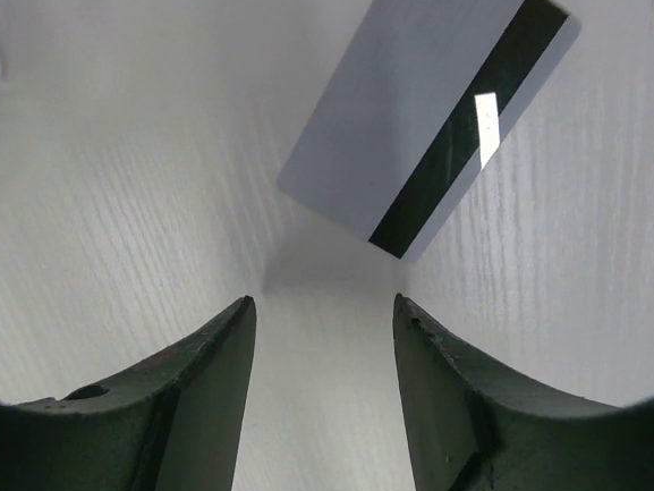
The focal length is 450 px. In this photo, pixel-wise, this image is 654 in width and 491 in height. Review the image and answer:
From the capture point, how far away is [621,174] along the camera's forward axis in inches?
5.29

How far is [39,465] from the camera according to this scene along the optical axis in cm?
4.3

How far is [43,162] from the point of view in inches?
5.73

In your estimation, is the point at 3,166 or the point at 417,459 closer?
the point at 417,459

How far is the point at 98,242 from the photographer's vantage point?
0.508 feet

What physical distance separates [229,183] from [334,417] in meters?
0.101

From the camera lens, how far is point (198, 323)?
16.5 cm

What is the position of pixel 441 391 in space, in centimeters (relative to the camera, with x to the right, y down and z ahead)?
(2.2, 2.9, 8.6)

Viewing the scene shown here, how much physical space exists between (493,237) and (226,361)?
3.66 inches

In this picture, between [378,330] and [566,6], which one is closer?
[566,6]

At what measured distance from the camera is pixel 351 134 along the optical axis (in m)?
0.135

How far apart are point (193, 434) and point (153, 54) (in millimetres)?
107

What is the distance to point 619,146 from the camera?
0.431 ft

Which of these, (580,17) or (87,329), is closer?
(580,17)

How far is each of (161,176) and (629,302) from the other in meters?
0.164

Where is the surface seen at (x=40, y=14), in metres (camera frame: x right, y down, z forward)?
(-0.083, -0.067, 0.129)

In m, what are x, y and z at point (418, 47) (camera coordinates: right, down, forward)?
(0.026, -0.056, 0.125)

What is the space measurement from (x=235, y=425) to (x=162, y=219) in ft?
0.238

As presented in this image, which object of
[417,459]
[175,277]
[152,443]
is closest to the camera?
[152,443]

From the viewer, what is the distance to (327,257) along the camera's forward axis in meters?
0.151

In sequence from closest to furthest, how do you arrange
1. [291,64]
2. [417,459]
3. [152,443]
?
[152,443] → [417,459] → [291,64]

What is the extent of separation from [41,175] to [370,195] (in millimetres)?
108

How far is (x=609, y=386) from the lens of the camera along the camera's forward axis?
16.3cm
